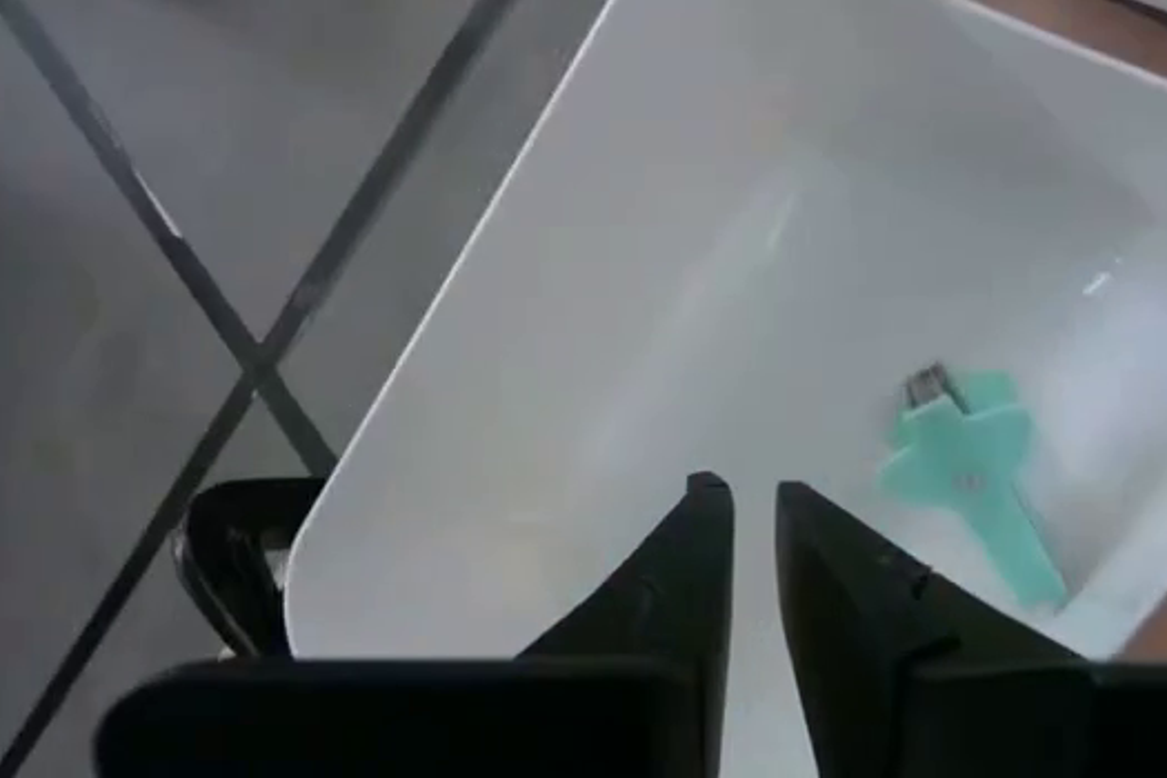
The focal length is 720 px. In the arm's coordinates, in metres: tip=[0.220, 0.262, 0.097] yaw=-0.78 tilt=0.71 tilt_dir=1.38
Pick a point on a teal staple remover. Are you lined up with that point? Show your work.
Teal staple remover: at (974, 472)
Spot straight below the gripper: (888, 530)
Gap right in the picture ~ 0.024 m
Gap up in the picture ~ 0.015 m
Picture right, in the arm's axes = (cos(yaw), sin(yaw)) = (cos(-0.78), sin(-0.78)) = (0.711, -0.703)
Picture up, in the arm's axes = (-sin(yaw), cos(yaw)) = (0.703, 0.711)
Move = gap right * picture right + gap up * picture up = 0.024 * (0.711, -0.703) + 0.015 * (0.703, 0.711) = (0.028, -0.006) m
Goal = tip + move = (0.220, 0.262) + (0.028, -0.006) = (0.248, 0.256) m
Distance to move = sqrt(0.028**2 + (-0.006)**2) = 0.029 m
Lined up (within 0.02 m)? 0.029 >= 0.02, so no
